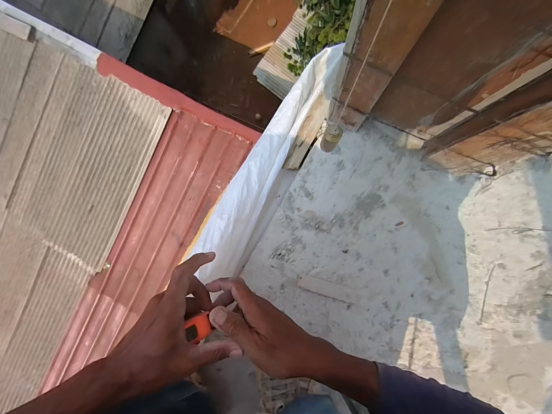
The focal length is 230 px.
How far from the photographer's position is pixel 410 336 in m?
0.446

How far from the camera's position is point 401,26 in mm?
220

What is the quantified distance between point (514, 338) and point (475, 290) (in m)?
0.103

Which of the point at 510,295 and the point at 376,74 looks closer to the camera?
the point at 376,74

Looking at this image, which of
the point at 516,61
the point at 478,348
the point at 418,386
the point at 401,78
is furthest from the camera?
the point at 478,348

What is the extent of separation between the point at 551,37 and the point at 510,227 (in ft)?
1.176

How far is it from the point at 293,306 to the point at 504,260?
1.338ft

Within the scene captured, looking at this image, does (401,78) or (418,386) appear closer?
(418,386)

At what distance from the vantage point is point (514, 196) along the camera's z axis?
432 millimetres

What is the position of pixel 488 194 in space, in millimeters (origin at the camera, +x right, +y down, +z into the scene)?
(399, -23, 436)

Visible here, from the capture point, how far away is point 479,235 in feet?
1.432

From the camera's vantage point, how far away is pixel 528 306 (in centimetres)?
42.7

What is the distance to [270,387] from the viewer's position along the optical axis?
0.401 metres

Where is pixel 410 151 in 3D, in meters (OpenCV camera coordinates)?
(0.264, -0.110, 0.456)

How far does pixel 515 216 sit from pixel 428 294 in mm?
217

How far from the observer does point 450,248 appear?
44.2 cm

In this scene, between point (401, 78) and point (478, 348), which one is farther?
point (478, 348)

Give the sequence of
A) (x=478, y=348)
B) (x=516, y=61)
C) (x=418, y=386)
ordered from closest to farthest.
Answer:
(x=516, y=61)
(x=418, y=386)
(x=478, y=348)

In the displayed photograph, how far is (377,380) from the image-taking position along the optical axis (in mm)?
274

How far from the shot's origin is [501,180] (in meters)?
0.435

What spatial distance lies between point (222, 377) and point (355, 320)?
0.982 ft

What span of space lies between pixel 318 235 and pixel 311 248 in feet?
0.100

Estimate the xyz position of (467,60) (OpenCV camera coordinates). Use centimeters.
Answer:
(21.1, -16.2, 25.6)
